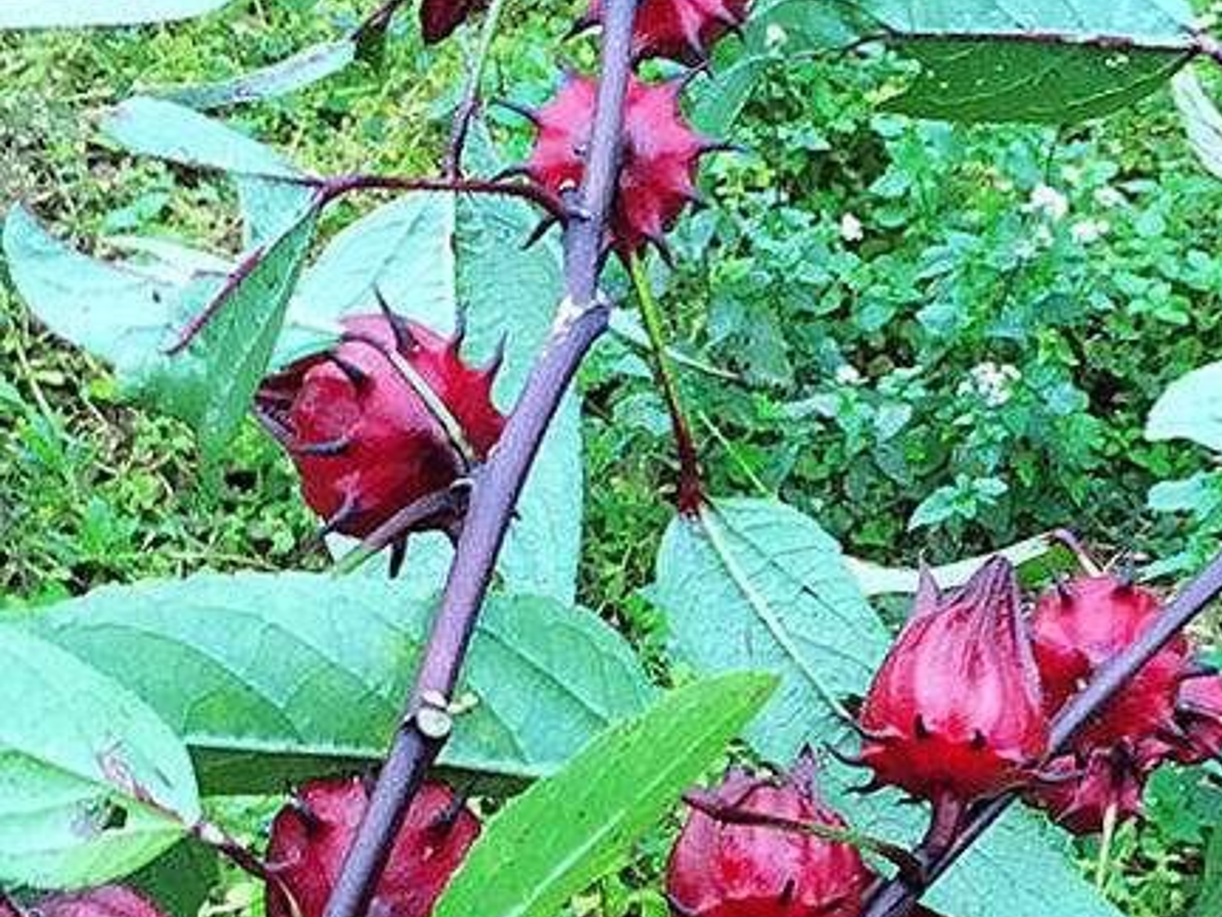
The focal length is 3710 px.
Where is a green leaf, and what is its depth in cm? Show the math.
Pixel: (346, 672)
Opposite edges: (1, 643), (646, 700)
Size in the image = sqrt((646 - 1)^2 + (700 - 643)^2) = 648 px
Physical size: about 9.2 cm
Distance = focal length * physical size / size in the image = 3710 * 9.2 / 648 = 52.7 cm
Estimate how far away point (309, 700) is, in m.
0.524
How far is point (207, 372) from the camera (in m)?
0.581
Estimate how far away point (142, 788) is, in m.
0.492
